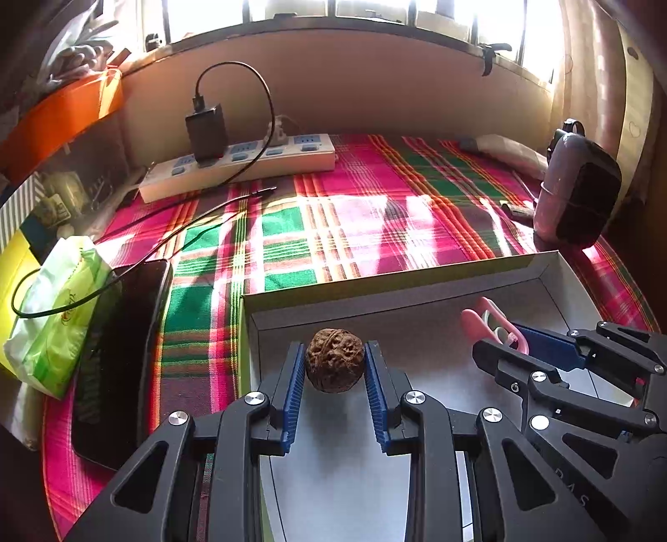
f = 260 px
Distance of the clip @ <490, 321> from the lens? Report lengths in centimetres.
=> The camera is separated from the clip @ <490, 321> by 13.4cm.
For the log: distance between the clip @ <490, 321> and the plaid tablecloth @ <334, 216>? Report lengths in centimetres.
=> Measured in 3D, the distance from the clip @ <490, 321> to the plaid tablecloth @ <334, 216> is 15.3cm.
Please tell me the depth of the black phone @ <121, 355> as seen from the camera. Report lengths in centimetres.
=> In camera coordinates, the black phone @ <121, 355> has a depth of 12.4cm.
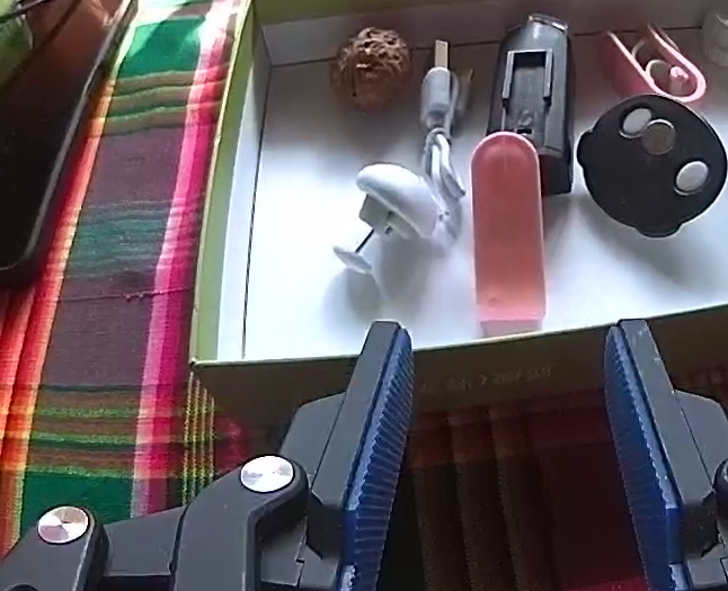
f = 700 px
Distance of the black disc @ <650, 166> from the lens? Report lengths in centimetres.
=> The camera is separated from the black disc @ <650, 166> by 18.6cm.
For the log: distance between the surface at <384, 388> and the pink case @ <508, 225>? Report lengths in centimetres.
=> Measured in 3D, the distance from the surface at <384, 388> to the pink case @ <508, 225> is 7.9cm.
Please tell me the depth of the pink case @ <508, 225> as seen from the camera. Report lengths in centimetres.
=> In camera coordinates, the pink case @ <508, 225> has a depth of 17.1cm.
